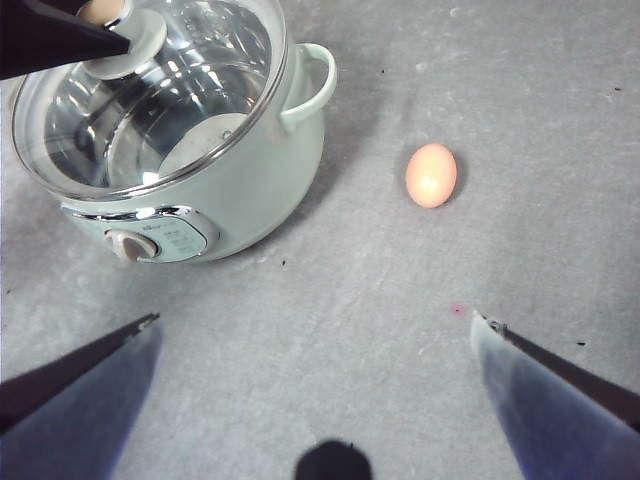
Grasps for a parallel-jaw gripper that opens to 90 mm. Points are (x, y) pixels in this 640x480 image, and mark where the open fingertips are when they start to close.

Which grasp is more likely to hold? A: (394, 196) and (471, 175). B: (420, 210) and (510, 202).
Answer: A

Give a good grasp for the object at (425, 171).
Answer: [[395, 185], [468, 182]]

